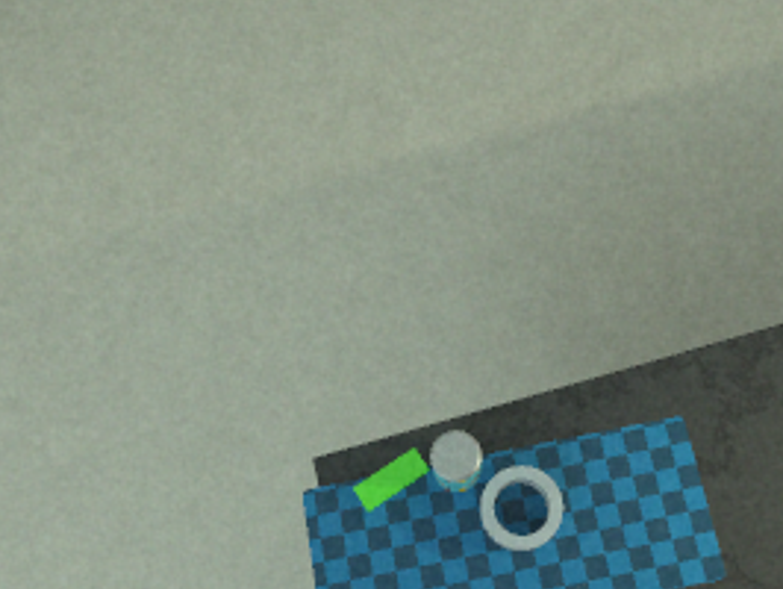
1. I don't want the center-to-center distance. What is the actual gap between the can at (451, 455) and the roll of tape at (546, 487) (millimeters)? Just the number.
17
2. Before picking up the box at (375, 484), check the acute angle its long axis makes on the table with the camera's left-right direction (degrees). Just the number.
32
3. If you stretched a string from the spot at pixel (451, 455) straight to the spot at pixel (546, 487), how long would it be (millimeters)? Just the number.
149
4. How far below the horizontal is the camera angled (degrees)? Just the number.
70
